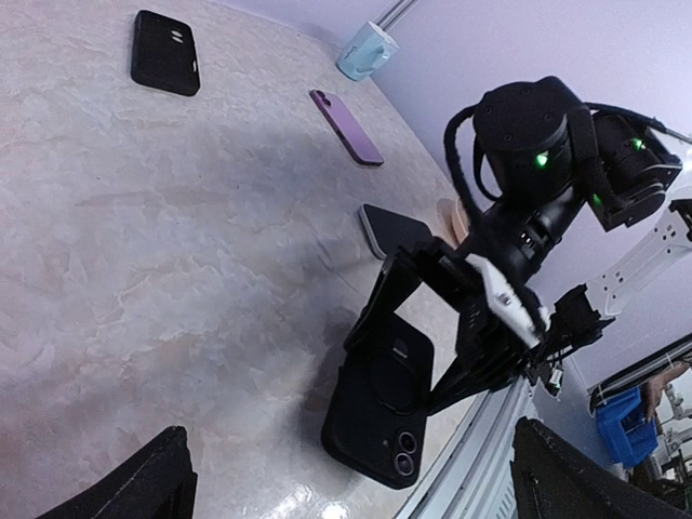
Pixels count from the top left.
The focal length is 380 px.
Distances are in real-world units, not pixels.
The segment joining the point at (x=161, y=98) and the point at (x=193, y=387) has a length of 26.8cm.
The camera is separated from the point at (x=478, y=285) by 23.6cm.
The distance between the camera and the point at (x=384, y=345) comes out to 28.1cm.
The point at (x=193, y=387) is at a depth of 20.4cm.
